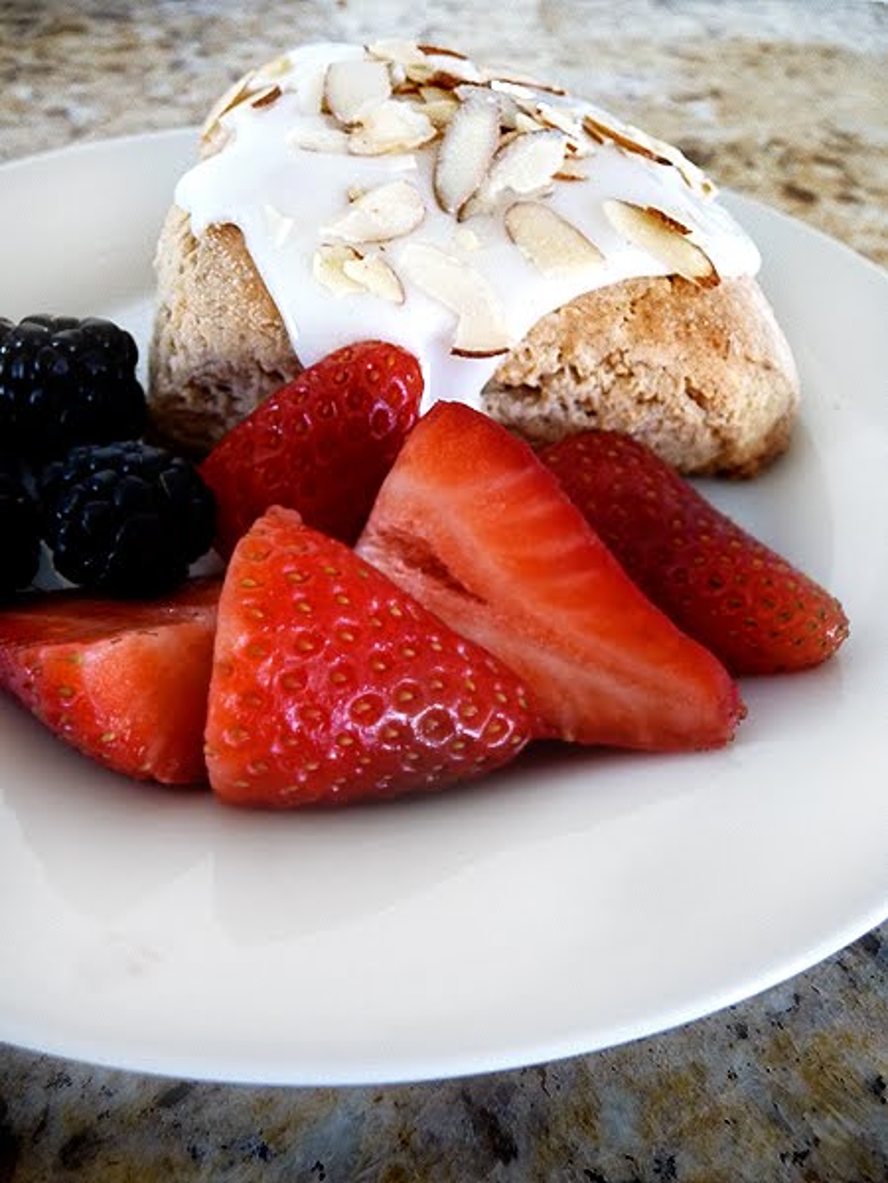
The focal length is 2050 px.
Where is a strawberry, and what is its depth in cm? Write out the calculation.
Pixel: (539, 588)
Opposite edges: (401, 454), (713, 746)
Apparent span = sqrt((713 - 401)^2 + (746 - 454)^2) = 427 px
True span: about 4.8 cm
Distance from the camera = focal length * true span / apparent span = 2050 * 4.8 / 427 = 23.0 cm
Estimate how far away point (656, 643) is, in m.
0.230
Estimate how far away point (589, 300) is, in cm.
26.9
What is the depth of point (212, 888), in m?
0.210
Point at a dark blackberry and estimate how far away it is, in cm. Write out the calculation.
Pixel: (125, 517)
Opposite edges: (42, 503), (212, 529)
Apparent span = sqrt((212 - 42)^2 + (529 - 503)^2) = 172 px
True span: about 2.0 cm
Distance from the camera = focal length * true span / apparent span = 2050 * 2.0 / 172 = 23.8 cm
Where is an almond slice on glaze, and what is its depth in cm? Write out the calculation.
Pixel: (466, 150)
Opposite edges: (444, 211), (486, 93)
Apparent span = sqrt((486 - 444)^2 + (211 - 93)^2) = 125 px
True span: about 1.7 cm
Distance from the camera = focal length * true span / apparent span = 2050 * 1.7 / 125 = 27.9 cm
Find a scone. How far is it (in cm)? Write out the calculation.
Pixel: (464, 261)
Opposite edges: (174, 202), (784, 338)
Apparent span = sqrt((784 - 174)^2 + (338 - 202)^2) = 625 px
True span: about 8.3 cm
Distance from the camera = focal length * true span / apparent span = 2050 * 8.3 / 625 = 27.2 cm
